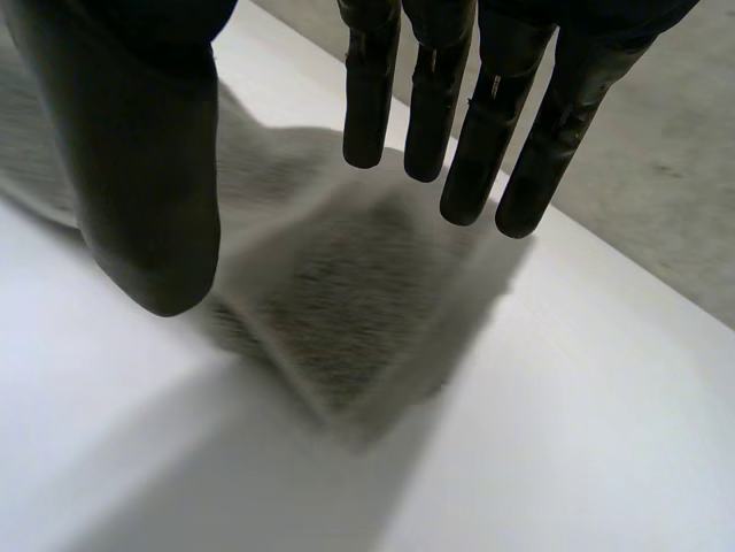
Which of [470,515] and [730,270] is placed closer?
[470,515]

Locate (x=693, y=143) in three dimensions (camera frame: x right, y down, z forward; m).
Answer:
(0.381, -0.149, 0.518)

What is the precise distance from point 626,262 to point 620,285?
70 mm

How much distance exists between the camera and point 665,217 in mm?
555

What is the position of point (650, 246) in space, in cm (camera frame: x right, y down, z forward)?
(36.6, -3.3, 57.2)

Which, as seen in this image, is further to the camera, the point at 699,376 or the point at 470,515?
the point at 699,376

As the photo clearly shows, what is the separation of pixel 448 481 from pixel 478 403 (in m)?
0.064

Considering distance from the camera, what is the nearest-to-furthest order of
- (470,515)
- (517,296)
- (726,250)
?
(470,515) < (517,296) < (726,250)

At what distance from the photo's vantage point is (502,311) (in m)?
0.375

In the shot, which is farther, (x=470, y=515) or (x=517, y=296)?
(x=517, y=296)

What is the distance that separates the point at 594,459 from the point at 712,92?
436 mm

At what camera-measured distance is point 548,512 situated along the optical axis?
0.277 meters

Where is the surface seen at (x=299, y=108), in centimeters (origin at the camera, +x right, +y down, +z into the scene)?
(-6.6, -16.9, 46.7)

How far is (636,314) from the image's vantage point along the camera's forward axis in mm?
476

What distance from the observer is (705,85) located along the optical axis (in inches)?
19.52

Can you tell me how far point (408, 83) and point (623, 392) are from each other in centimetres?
49.5

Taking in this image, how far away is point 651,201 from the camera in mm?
556

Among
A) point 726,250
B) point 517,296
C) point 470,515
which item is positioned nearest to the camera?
point 470,515

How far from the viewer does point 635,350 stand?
1.406ft

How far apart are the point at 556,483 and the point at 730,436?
0.225 metres

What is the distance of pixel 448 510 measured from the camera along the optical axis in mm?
250

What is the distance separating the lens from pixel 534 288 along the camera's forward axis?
1.365 feet

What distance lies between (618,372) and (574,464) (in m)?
0.124
